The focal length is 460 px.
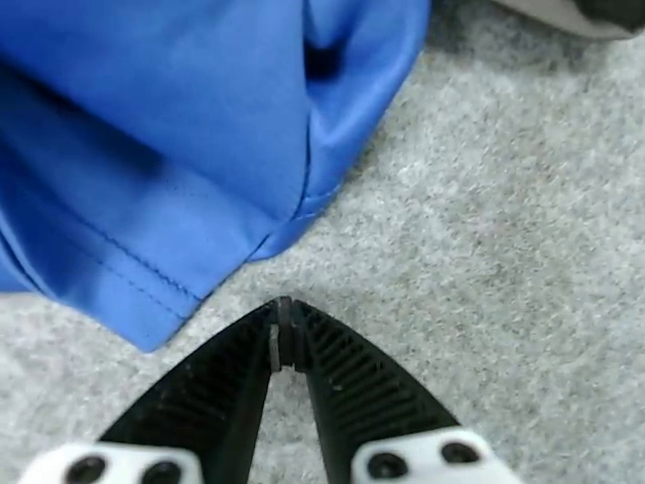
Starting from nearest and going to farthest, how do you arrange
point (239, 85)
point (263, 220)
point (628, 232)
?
point (239, 85) < point (263, 220) < point (628, 232)

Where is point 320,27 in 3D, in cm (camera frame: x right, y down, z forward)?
(0.2, -3.8, 8.2)

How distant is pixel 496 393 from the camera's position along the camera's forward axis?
14.0cm

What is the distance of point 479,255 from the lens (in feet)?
0.42

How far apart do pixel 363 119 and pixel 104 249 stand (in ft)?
0.22

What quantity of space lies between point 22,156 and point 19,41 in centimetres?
3.9

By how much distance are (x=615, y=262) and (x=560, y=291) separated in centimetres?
1.8

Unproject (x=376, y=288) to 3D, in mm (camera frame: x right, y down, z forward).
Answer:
(18, 14, 128)

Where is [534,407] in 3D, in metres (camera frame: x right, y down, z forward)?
(0.070, 0.053, 0.143)

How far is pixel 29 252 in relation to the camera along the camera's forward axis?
0.09m

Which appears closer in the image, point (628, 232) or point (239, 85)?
point (239, 85)

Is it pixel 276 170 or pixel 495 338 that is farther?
pixel 495 338

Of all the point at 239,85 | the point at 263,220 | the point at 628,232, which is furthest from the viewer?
the point at 628,232

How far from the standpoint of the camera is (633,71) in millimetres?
122

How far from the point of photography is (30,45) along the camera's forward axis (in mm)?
64

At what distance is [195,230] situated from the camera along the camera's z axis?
11.3cm

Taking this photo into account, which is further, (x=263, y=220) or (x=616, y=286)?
(x=616, y=286)

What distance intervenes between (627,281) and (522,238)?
3.8cm

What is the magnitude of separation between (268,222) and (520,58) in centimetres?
7.7

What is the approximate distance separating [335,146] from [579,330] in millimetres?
102

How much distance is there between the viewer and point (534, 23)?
0.12 metres

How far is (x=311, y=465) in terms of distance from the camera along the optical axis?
13.7cm

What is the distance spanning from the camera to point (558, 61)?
119 millimetres
